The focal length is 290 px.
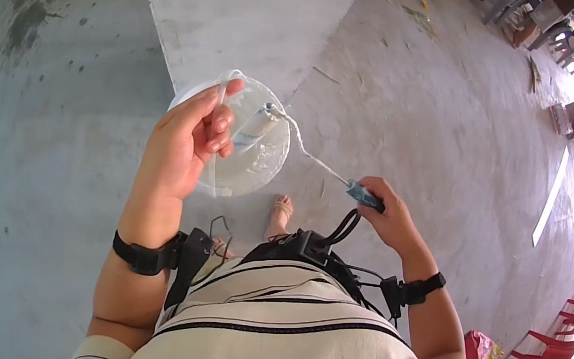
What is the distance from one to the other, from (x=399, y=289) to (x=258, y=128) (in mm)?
342

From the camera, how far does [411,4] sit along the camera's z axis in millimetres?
1922

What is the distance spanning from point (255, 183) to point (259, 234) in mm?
1104

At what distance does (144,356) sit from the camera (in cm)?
18.2

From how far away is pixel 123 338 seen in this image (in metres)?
0.25

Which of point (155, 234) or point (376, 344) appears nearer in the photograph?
point (376, 344)

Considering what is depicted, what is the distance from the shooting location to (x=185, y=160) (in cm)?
25.0

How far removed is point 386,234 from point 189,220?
104.1 centimetres

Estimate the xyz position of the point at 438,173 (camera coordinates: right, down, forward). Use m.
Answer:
(1.028, -0.035, 1.730)

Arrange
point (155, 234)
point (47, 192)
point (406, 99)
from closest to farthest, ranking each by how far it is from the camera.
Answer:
point (155, 234), point (47, 192), point (406, 99)

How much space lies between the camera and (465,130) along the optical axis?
1.84 metres

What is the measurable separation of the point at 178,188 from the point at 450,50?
2.56m

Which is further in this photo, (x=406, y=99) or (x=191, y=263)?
(x=406, y=99)

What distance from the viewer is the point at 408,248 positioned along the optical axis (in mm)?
411

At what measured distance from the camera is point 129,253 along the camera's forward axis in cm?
25.8

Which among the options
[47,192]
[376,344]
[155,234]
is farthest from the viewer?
[47,192]

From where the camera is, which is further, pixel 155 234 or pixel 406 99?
pixel 406 99

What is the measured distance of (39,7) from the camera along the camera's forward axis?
1.16 metres

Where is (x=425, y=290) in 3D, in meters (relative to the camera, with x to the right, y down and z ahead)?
(0.222, 0.167, 0.383)

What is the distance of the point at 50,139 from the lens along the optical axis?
3.882ft

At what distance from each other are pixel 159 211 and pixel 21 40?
2045 millimetres

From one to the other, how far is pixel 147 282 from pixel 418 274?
0.38 meters

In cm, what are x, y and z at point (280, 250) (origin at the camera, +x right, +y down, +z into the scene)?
(-0.9, 12.0, 47.8)
